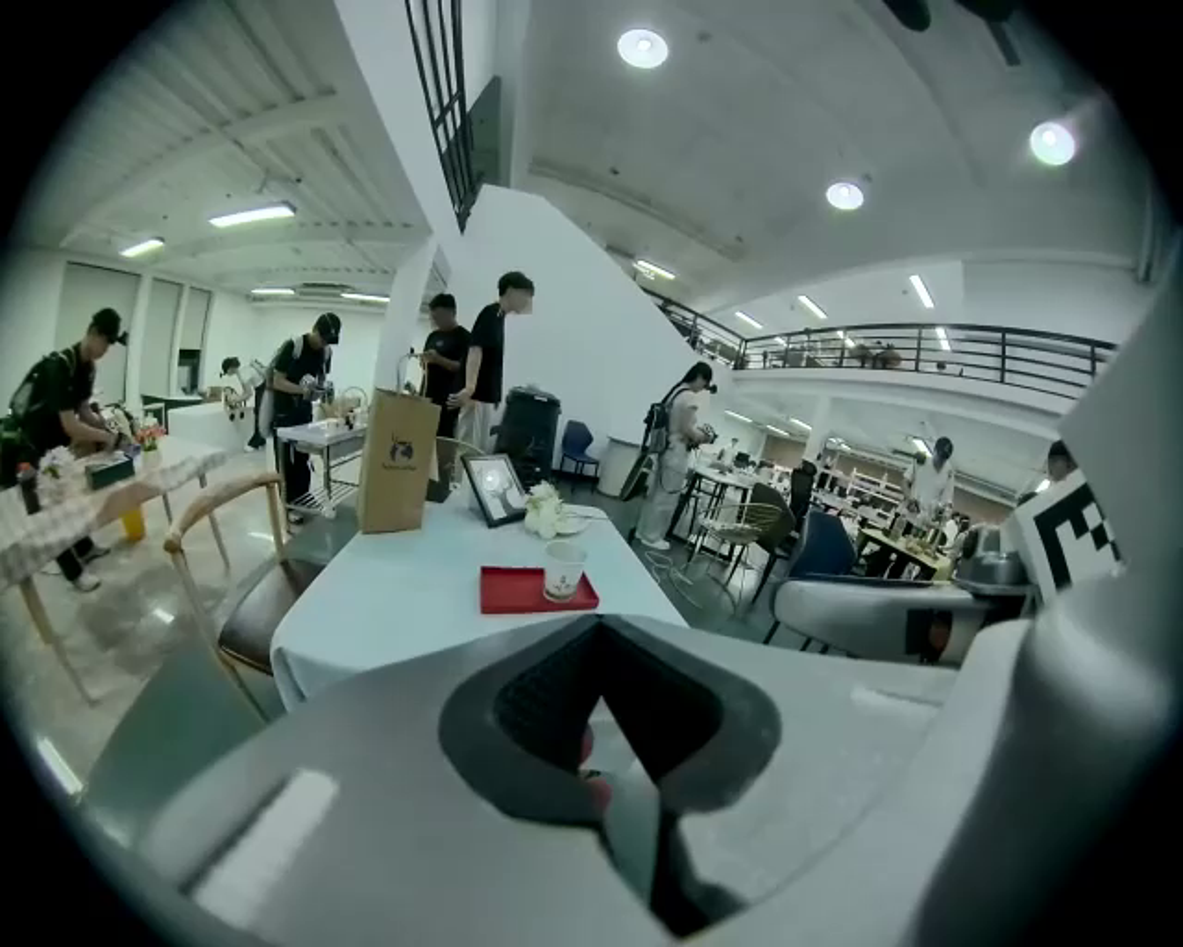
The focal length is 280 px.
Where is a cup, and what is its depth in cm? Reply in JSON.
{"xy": [564, 566], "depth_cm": 41.4}
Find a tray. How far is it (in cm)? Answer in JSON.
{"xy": [507, 590], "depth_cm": 43.7}
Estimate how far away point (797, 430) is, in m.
4.307
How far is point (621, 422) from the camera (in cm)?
356.6
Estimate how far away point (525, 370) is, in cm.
302.6
